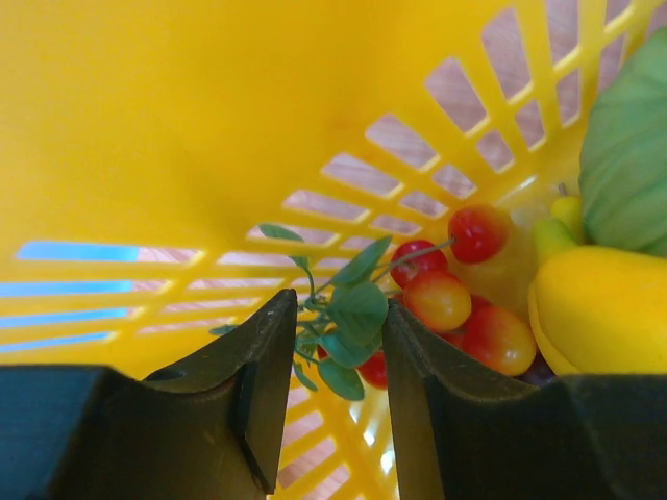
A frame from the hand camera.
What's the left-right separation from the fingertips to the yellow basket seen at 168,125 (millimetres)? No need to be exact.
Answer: left 29 mm
